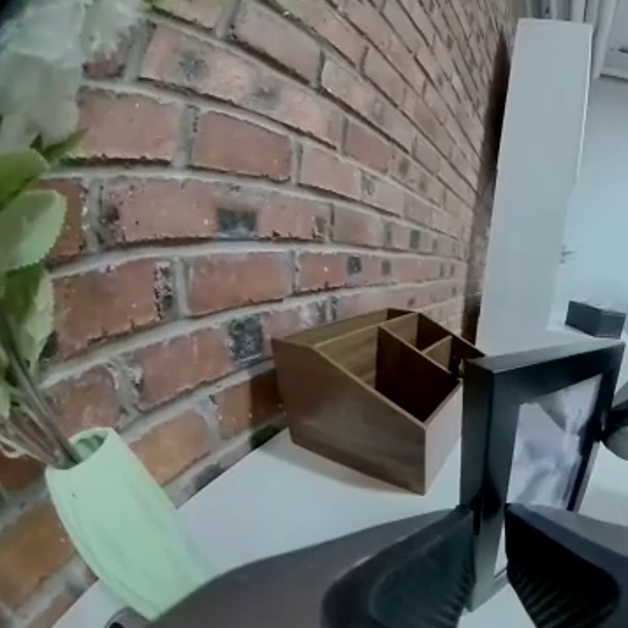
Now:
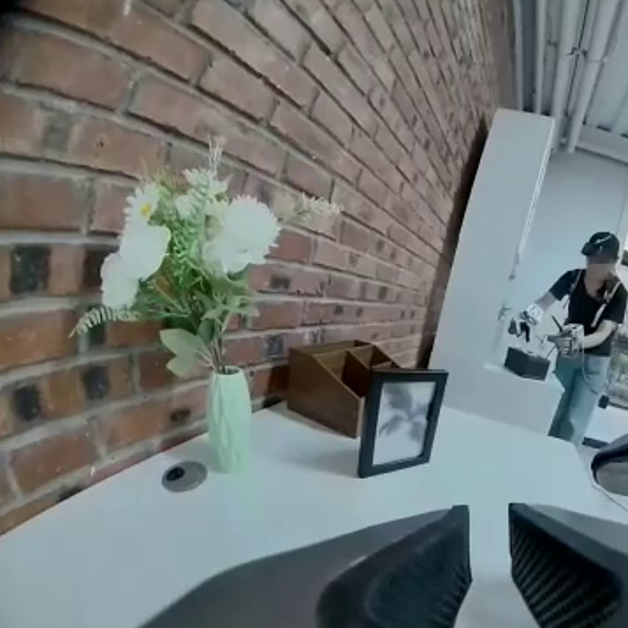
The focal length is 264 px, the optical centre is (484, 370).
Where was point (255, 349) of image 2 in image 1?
[209, 352]
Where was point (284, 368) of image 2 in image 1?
[270, 376]
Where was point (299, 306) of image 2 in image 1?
[284, 262]
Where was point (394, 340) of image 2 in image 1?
[435, 305]
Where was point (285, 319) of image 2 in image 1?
[260, 286]
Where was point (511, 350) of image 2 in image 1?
[573, 305]
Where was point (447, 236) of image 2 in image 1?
[481, 170]
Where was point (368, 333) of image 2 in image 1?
[403, 298]
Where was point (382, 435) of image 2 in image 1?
hidden
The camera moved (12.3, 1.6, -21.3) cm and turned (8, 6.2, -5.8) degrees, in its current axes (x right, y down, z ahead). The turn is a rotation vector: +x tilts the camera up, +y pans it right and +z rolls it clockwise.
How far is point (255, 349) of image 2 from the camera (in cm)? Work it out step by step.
In image 1: (209, 352)
Lens distortion: too large to triangulate
Estimated depth: about 35.5 cm
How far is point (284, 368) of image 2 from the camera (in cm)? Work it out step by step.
In image 1: (270, 376)
Lens distortion: too large to triangulate
Estimated depth: about 42.8 cm
